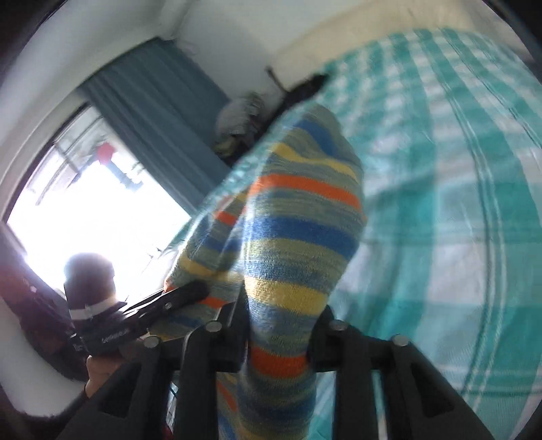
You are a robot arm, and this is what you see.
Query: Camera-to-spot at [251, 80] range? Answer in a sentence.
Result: Looking through the camera, the spot at [251, 80] is about 1.66 m away.
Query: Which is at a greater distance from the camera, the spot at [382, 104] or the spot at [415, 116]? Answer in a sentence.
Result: Of the pair the spot at [382, 104] and the spot at [415, 116], the one farther out is the spot at [382, 104].
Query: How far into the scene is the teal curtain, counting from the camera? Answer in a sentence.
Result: From the lens, the teal curtain is about 1.50 m away.
